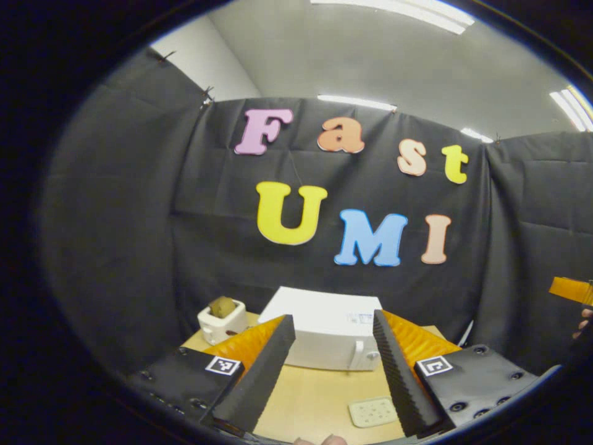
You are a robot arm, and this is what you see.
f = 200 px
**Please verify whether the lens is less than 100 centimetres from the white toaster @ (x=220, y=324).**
Yes

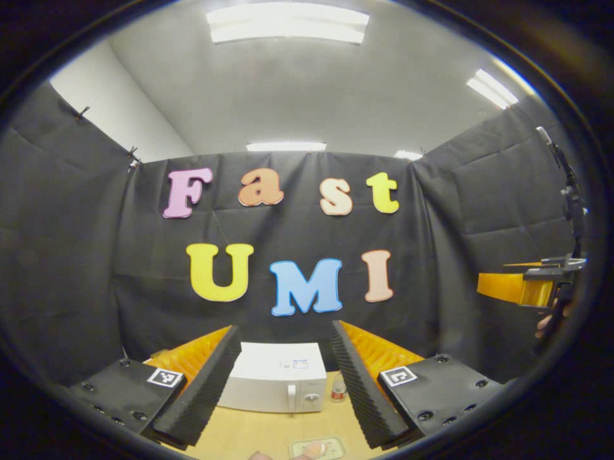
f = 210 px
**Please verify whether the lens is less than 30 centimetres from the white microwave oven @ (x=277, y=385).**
No

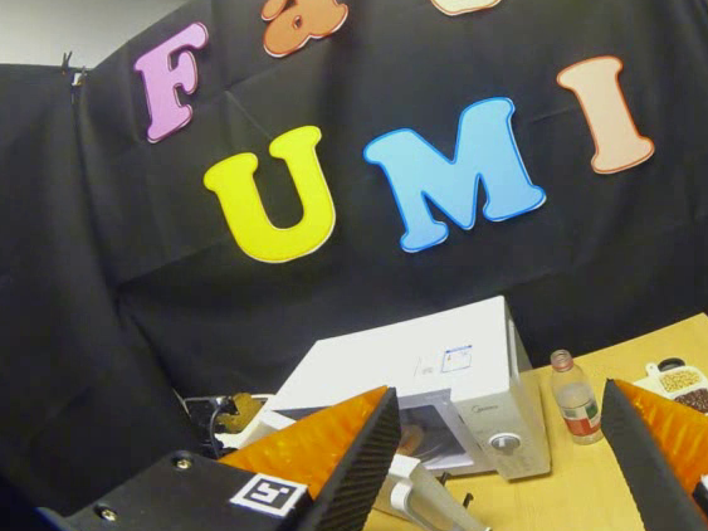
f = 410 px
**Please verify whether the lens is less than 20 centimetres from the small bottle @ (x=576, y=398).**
No

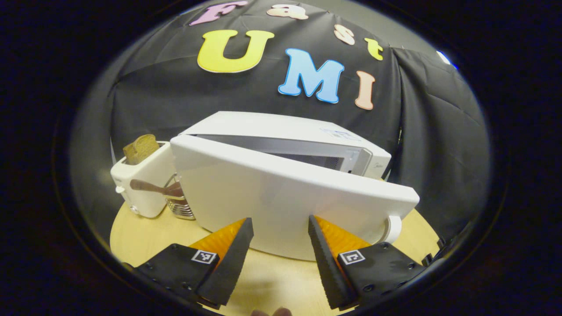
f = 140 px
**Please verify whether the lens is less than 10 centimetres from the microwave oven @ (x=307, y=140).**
No

